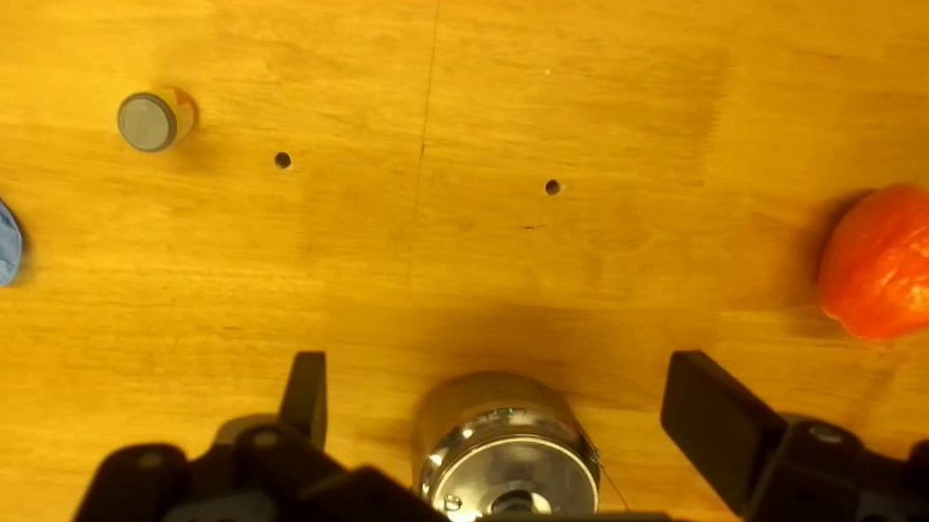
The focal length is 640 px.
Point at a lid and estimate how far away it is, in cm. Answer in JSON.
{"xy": [147, 120], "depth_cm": 31.7}
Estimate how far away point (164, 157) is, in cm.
37.2
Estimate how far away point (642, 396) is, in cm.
42.9
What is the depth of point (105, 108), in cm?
36.3
